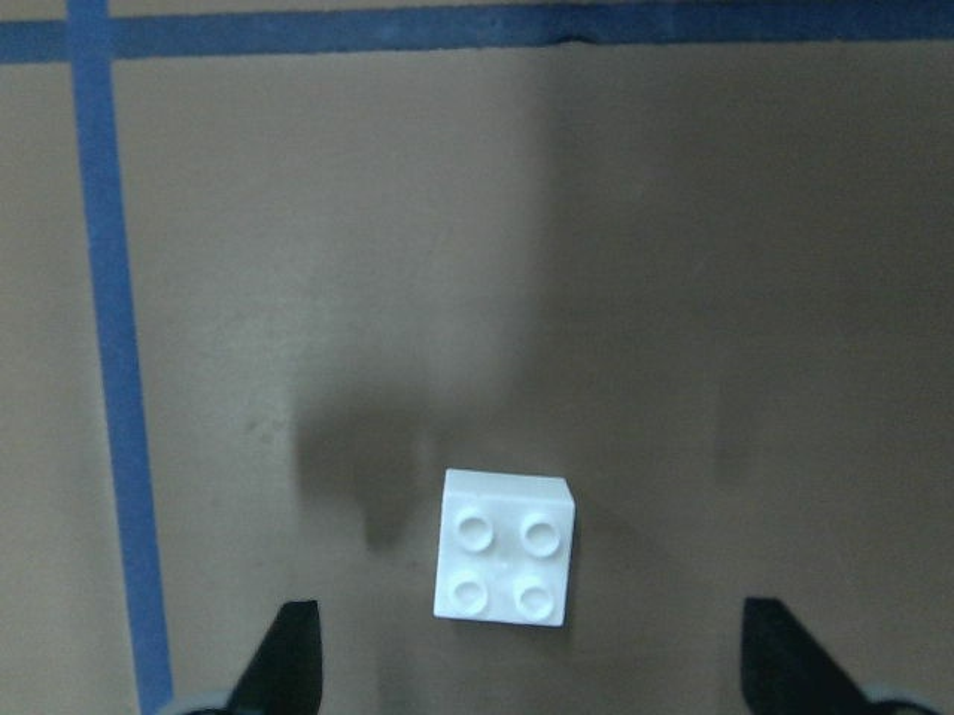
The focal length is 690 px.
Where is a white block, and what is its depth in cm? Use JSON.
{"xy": [504, 547], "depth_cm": 16.7}
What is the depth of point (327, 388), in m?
0.182
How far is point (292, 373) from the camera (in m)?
0.181
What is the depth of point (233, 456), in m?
0.184
